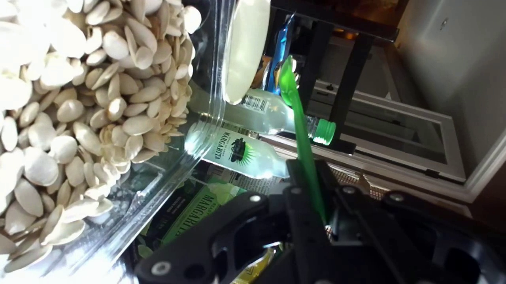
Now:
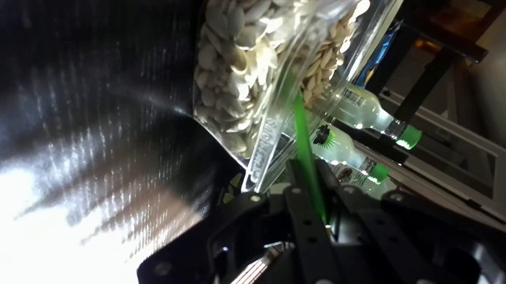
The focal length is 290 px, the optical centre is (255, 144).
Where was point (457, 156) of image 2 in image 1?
[407, 131]
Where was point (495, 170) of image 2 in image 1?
[442, 137]
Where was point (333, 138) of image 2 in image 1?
[251, 150]
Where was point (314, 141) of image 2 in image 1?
[232, 159]
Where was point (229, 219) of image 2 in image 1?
on the gripper
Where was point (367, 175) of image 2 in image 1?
hidden
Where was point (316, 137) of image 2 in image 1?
[232, 154]
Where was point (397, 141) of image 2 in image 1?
[314, 138]
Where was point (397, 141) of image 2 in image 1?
[313, 138]
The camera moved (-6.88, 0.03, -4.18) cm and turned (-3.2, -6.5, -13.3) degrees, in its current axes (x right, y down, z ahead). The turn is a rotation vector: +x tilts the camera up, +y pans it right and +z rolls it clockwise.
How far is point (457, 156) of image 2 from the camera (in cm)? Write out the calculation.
In image 1: (407, 131)
Lens distortion: small
Corrected for the turn = (407, 131) rotated by (3.2, 6.5, 13.3) degrees = (452, 155)
Disparity in x = 452 - 457 = -5 px, too small to triangulate
Estimated depth ≈ 283.5 cm
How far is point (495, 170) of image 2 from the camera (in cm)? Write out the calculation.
In image 1: (442, 137)
Lens distortion: small
Corrected for the turn = (442, 137) rotated by (3.2, 6.5, 13.3) degrees = (490, 171)
Disparity in x = 490 - 495 = -5 px, too small to triangulate
Estimated depth ≈ 239.3 cm
